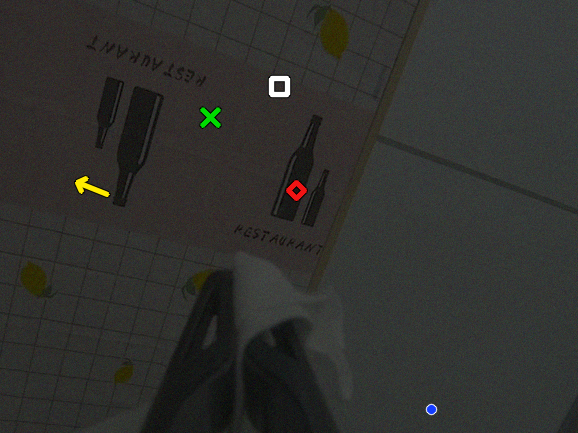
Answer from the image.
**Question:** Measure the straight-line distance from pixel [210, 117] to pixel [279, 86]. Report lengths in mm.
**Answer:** approx. 112 mm

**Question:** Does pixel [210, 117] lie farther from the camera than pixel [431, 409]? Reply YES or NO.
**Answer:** NO

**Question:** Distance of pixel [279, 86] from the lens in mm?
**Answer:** approx. 747 mm

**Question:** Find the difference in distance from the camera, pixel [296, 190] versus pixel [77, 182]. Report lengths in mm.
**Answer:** approx. 132 mm

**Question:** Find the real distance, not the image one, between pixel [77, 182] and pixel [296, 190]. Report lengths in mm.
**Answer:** approx. 338 mm

